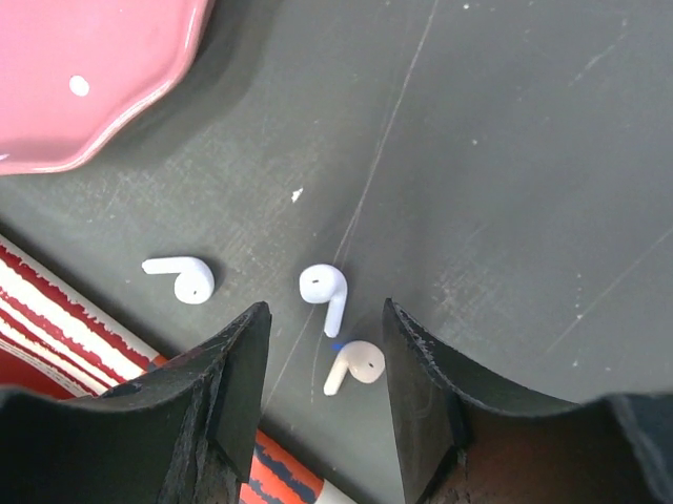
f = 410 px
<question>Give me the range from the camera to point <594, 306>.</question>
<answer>16.2 centimeters</answer>
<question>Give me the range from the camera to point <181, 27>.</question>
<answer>13.3 centimeters</answer>
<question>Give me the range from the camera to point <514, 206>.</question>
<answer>15.6 centimeters</answer>
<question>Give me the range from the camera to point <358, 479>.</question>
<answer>19.0 centimeters</answer>
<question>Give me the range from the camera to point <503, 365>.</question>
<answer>17.1 centimeters</answer>
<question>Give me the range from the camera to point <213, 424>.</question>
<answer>7.9 centimeters</answer>
